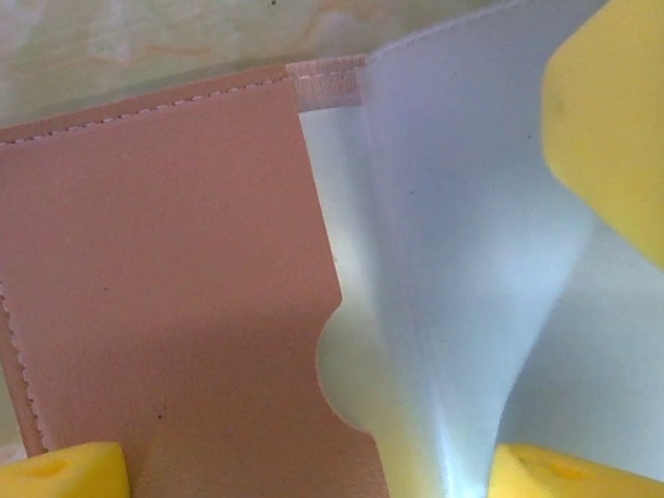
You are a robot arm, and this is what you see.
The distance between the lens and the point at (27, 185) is 93 millimeters.
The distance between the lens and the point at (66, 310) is 92 millimeters.
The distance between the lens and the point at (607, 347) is 105 millimeters.
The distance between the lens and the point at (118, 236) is 93 millimeters.
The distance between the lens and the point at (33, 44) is 98 millimeters.
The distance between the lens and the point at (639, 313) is 106 millimeters.
